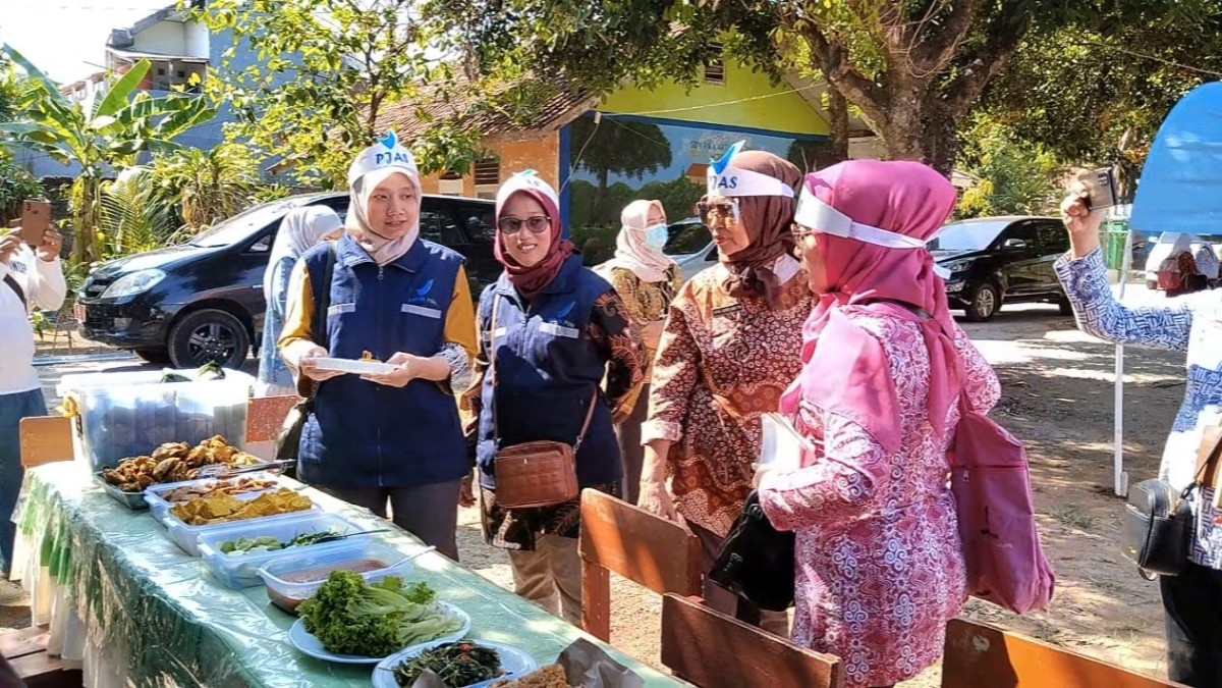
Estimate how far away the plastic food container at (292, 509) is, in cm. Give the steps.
Endpoints: (167, 535), (303, 488)
Physical size ~ 34.9 cm
Size in the image = sqrt((303 - 167)**2 + (535 - 488)**2) = 144 px
Focal length ~ 960 px
Distance from the camera = focal length * physical size / size in the image = 960 * 34.9 / 144 = 232.7 cm
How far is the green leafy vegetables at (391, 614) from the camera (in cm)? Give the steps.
Endpoints: (297, 608), (465, 624)
Physical size ~ 31.8 cm
Size in the image = sqrt((465 - 297)**2 + (624 - 608)**2) = 169 px
Distance from the camera = focal length * physical size / size in the image = 960 * 31.8 / 169 = 180.6 cm
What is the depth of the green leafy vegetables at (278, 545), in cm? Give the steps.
Endpoints: (219, 550), (344, 535)
Physical size ~ 29.5 cm
Size in the image = sqrt((344 - 219)**2 + (550 - 535)**2) = 126 px
Distance from the camera = focal length * physical size / size in the image = 960 * 29.5 / 126 = 224.8 cm
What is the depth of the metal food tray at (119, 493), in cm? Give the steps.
Endpoints: (94, 479), (148, 506)
Physical size ~ 16.6 cm
Size in the image = sqrt((148 - 94)**2 + (506 - 479)**2) = 60 px
Distance from the camera = focal length * physical size / size in the image = 960 * 16.6 / 60 = 265.6 cm
